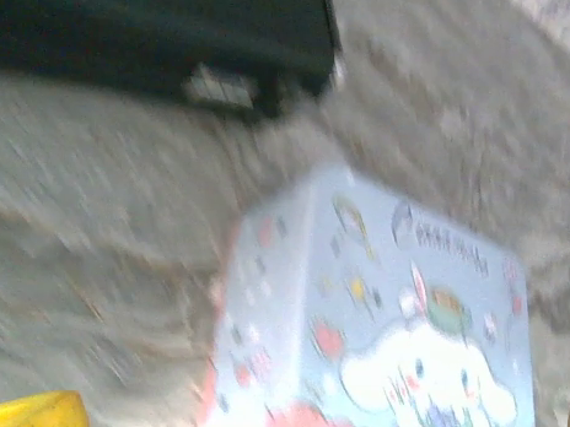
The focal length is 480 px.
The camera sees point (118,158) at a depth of 24 cm.
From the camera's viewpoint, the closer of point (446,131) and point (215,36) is point (215,36).
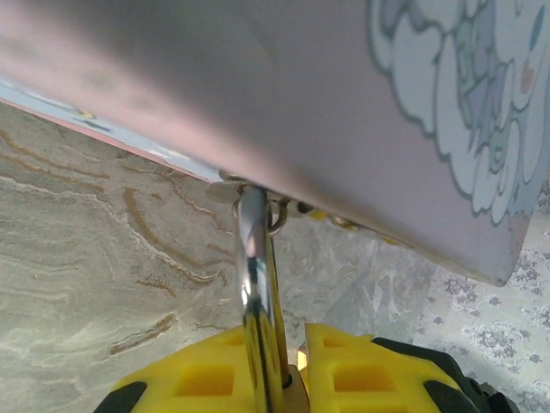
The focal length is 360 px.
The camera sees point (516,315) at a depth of 51 cm.
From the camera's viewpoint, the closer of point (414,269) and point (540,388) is point (414,269).
